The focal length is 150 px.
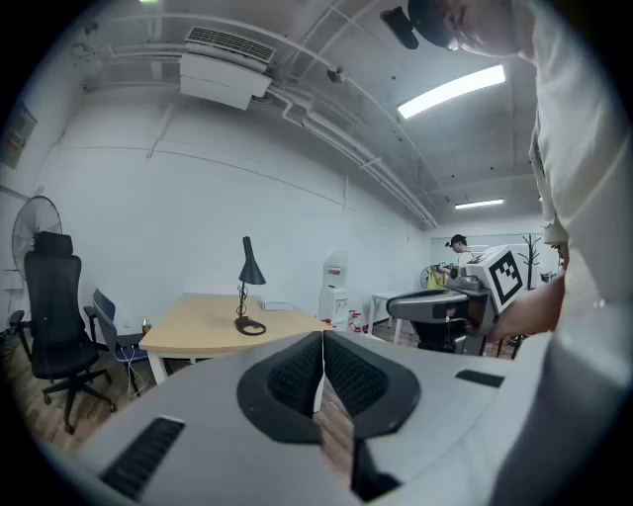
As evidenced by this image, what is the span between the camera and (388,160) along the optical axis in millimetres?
2817

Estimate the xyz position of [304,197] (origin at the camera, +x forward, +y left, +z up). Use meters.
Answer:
(1.927, 0.200, 0.772)

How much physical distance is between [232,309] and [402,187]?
312.7cm

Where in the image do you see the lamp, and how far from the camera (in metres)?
(251,272), 0.733 metres

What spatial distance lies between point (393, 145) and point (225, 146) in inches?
120.09

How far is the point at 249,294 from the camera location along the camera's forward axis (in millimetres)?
1516

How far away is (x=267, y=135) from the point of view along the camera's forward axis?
5.331 ft

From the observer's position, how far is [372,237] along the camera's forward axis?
274.2 cm

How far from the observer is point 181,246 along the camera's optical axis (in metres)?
1.14

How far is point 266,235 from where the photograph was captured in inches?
64.70

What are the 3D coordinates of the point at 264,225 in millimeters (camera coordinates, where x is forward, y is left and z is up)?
(1630, 622, 326)

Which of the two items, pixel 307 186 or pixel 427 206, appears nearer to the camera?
pixel 307 186

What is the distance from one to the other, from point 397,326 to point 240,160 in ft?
9.89

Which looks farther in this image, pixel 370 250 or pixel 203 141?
pixel 370 250

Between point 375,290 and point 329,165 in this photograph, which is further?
point 375,290

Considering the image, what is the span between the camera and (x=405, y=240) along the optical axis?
140.91 inches

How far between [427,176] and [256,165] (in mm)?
4141

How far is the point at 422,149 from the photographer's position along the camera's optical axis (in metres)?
2.42
